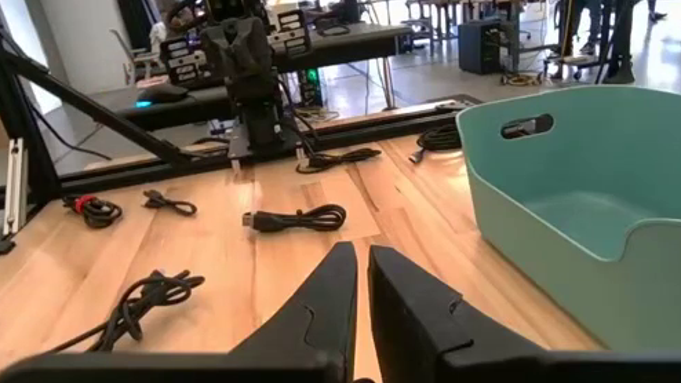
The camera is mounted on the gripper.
Input: Depth of the teal bin @ column 603, row 193 from the viewer?
A: 0.47 m B: 0.23 m
Output: A
Input: Could you check which is nearer to the camera, point column 237, row 148 or point column 546, row 320?
A: point column 546, row 320 B: point column 237, row 148
Output: A
Input: Of point column 477, row 68 and point column 115, row 116, which sits deeper in the scene?
A: point column 477, row 68 B: point column 115, row 116
Output: A
Input: Which is the more distant of point column 367, row 364 and point column 26, row 164?
A: point column 367, row 364 B: point column 26, row 164
Output: B
